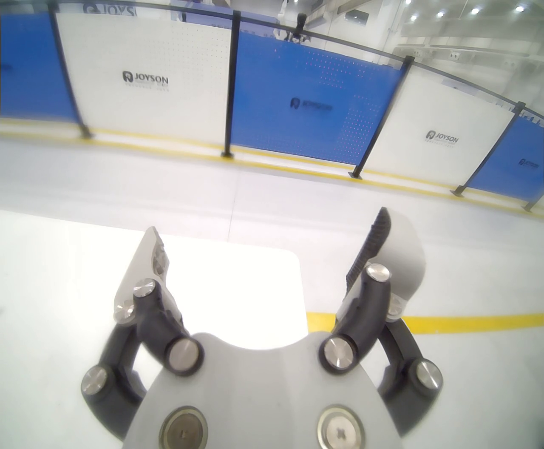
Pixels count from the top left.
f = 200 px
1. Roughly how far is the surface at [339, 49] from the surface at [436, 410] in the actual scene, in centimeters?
About 236.2 cm
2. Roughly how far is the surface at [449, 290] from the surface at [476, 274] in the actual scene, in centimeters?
About 39.6 cm
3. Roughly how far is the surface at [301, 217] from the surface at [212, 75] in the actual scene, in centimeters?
About 140.9 cm
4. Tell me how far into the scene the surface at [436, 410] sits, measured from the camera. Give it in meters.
About 0.821 m
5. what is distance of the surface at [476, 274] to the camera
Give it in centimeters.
About 144.4 cm
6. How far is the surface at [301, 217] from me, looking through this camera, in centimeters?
About 156.9 cm
